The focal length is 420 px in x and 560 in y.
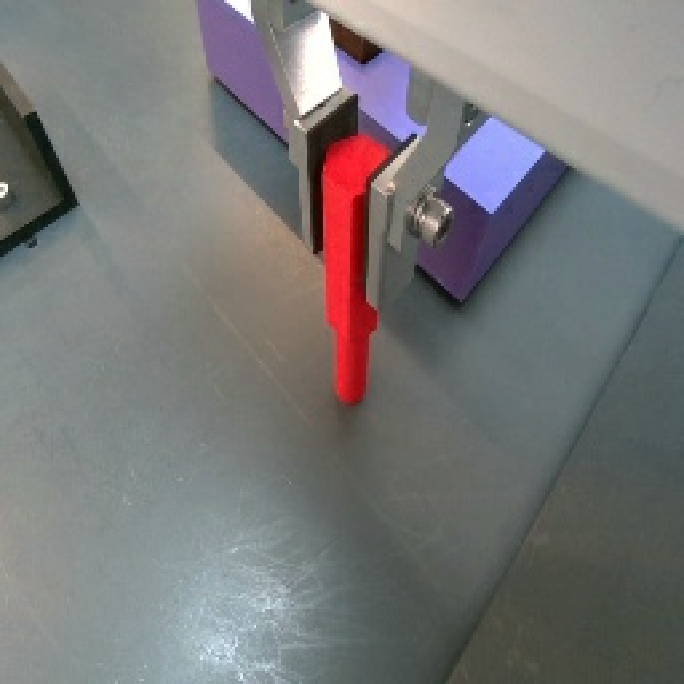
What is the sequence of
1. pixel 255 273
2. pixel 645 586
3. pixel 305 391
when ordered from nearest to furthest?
pixel 645 586, pixel 305 391, pixel 255 273

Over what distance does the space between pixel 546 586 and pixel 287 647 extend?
0.099m

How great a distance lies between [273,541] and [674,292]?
0.738 feet

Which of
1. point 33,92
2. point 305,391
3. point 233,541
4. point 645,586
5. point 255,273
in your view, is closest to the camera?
point 645,586

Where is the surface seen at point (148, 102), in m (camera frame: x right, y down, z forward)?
(-0.134, -0.129, 0.297)

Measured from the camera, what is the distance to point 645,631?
12.5 centimetres

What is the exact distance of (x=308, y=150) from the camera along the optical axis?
13.3 centimetres

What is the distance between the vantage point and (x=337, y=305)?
0.169 m

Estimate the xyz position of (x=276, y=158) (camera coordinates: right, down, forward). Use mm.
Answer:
(-38, -91, 276)

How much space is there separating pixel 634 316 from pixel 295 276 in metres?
0.192

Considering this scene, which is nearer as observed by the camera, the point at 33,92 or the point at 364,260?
the point at 364,260

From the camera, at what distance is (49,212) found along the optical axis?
0.241m

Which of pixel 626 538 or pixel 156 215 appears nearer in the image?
pixel 626 538

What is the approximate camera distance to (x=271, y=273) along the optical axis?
0.235m

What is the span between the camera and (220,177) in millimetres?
267

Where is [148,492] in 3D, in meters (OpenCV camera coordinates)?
(-0.082, 0.050, 0.182)

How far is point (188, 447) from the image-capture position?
0.191 metres

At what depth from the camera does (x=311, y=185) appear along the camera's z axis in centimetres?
14.1

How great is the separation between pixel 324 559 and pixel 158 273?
0.484ft

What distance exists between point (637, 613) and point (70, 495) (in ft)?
0.711

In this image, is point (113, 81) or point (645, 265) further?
point (113, 81)

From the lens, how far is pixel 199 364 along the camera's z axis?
8.26 inches

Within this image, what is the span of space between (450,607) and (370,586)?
0.107 ft
